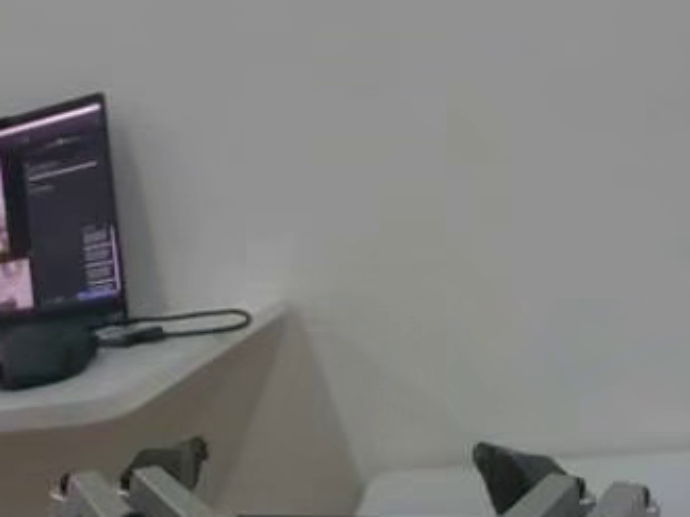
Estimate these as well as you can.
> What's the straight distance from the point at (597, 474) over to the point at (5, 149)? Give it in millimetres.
Roughly 725 millimetres in a straight line.
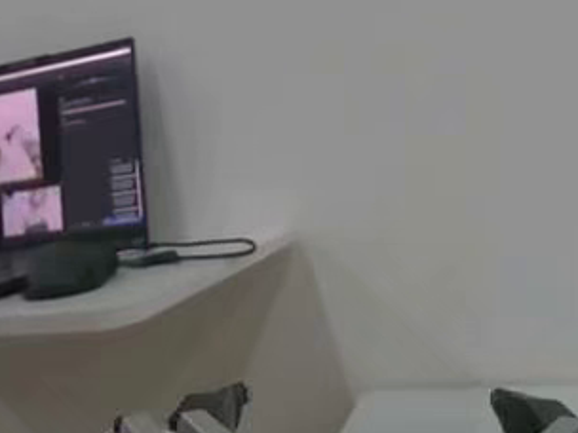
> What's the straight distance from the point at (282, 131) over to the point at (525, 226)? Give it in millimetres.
Roughly 302 millimetres in a straight line.
